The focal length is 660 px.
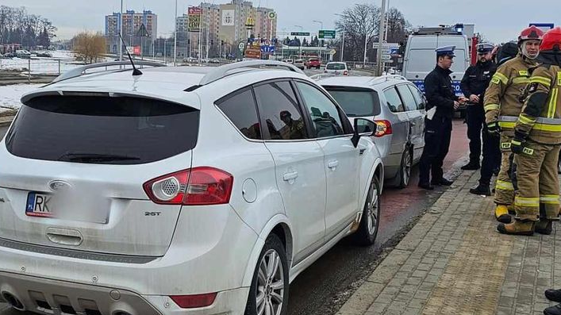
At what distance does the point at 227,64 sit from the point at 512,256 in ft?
10.7

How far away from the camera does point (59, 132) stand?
3.97 metres

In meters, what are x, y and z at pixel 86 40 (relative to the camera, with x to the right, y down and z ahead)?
(-18.64, -11.33, 64.64)

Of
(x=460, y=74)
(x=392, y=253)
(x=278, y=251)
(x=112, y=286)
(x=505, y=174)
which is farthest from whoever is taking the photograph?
(x=460, y=74)

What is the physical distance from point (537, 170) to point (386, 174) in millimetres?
3047

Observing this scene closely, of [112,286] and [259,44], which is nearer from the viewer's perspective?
[112,286]

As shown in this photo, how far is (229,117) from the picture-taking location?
4.11 meters

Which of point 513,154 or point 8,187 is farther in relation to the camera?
point 513,154

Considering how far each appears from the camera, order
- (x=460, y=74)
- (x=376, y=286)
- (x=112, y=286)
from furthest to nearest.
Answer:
(x=460, y=74) → (x=376, y=286) → (x=112, y=286)

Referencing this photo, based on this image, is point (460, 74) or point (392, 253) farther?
point (460, 74)

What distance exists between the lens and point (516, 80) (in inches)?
280

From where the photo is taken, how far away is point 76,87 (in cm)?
410

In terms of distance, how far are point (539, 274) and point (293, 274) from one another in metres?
2.23

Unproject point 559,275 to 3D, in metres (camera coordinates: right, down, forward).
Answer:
(2.32, 0.98, 5.42)

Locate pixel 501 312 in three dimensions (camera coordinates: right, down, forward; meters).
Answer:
(1.55, 1.08, 4.58)

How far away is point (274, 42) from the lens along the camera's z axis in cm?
7249

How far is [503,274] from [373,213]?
157cm

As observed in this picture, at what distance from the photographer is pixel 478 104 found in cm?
969

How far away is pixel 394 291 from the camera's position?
5.02 metres

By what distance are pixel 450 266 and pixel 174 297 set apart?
9.51 feet

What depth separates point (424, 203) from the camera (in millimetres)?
8896

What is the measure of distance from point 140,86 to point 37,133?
26.4 inches

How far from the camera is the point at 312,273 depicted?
19.1 ft
